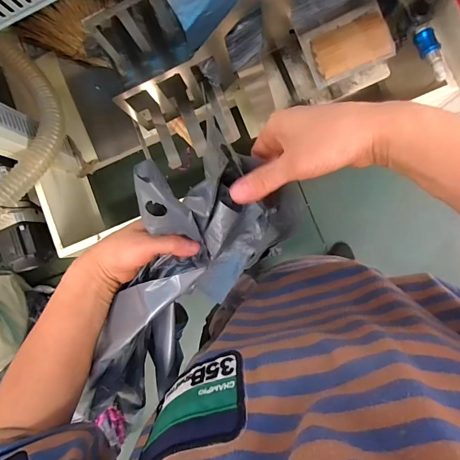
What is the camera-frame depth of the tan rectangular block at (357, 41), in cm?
73.0
